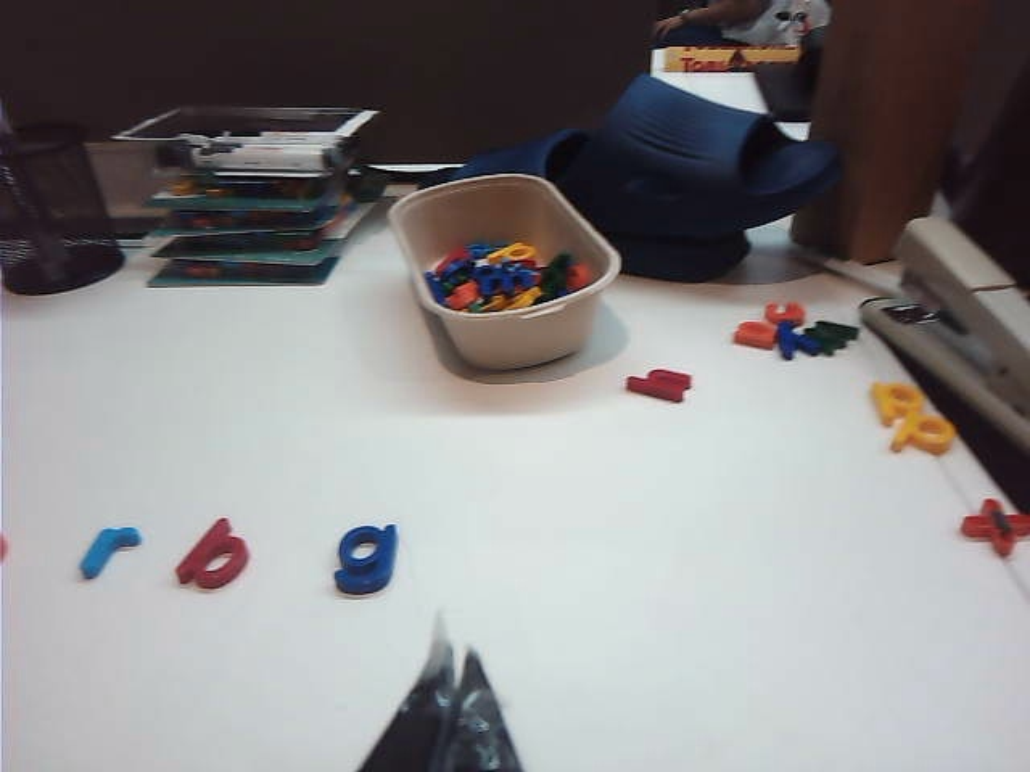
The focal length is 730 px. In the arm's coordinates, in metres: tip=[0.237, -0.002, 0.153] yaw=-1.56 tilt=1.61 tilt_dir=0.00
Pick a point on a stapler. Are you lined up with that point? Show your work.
Stapler: pixel (963, 327)
Going straight down, the gripper lands: below the image
Gap right in the image ~ 0.233 m
Gap up in the image ~ 0.292 m
Image right, in the arm's axes = (cos(yaw), sin(yaw)) = (cos(-1.56), sin(-1.56)) = (0.011, -1.000)
Image up, in the arm's axes = (-sin(yaw), cos(yaw)) = (1.000, 0.011)
Move = gap right * image right + gap up * image up = 0.233 * (0.011, -1.000) + 0.292 * (1.000, 0.011) = (0.295, -0.230) m
New position = tip + move = (0.237, -0.002) + (0.295, -0.230) = (0.532, -0.232) m
Distance to move = sqrt(0.295**2 + (-0.230)**2) = 0.374 m
Lined up (within 0.02 m)? 0.374 >= 0.02, so no
